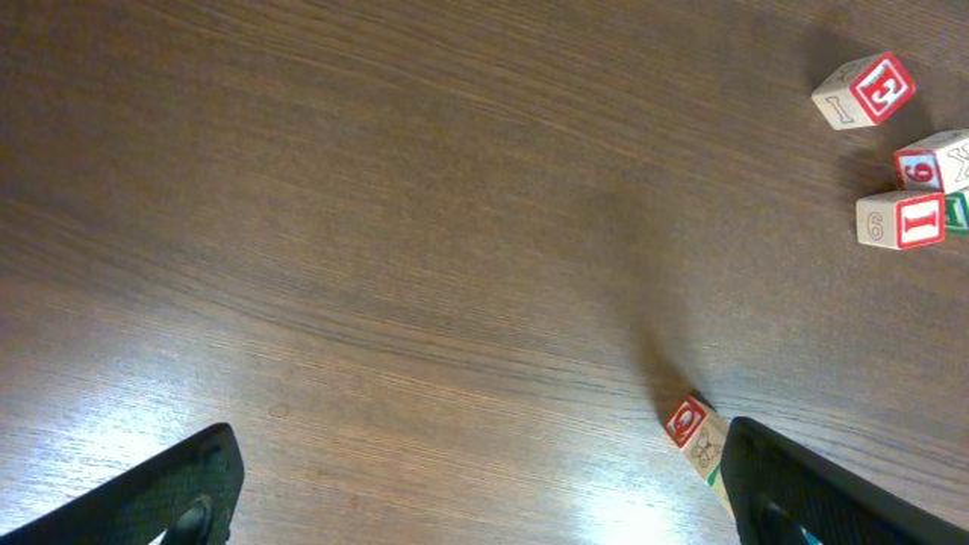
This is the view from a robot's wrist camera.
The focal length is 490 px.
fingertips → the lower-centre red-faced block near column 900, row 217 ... 32.5 cm
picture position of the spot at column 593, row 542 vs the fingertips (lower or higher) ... lower
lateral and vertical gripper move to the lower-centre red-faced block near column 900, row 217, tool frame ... 24.9 cm right; 2.6 cm down
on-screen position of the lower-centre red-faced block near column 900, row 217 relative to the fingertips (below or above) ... above
